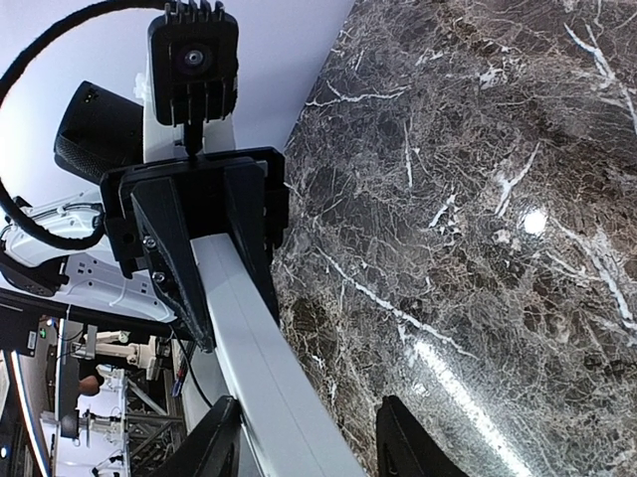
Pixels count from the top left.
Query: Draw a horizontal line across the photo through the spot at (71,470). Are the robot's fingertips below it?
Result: no
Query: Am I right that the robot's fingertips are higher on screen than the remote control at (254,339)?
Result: no
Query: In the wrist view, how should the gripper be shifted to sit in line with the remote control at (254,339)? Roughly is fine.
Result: 0.02 m to the left, 0.02 m up
